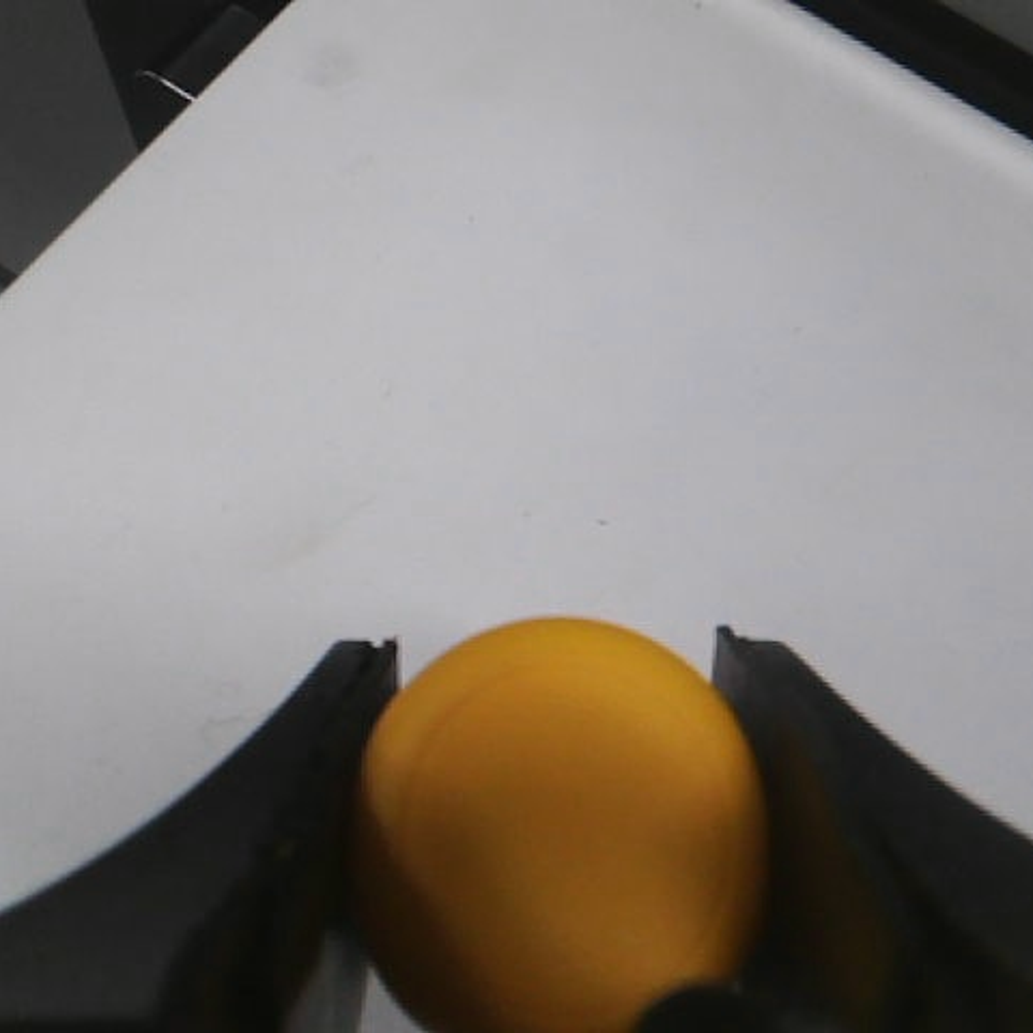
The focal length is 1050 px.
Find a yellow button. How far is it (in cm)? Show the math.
Pixel: (560, 855)
Endpoints: (358, 825), (765, 825)
Size in pixels = 765 - 358 = 407 px
Actual size ≈ 3.8 cm
Depth = focal length * actual size / size in pixels = 1050 * 3.8 / 407 = 9.8 cm
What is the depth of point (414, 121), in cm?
20.7
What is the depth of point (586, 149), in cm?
21.0
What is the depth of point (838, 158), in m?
0.218
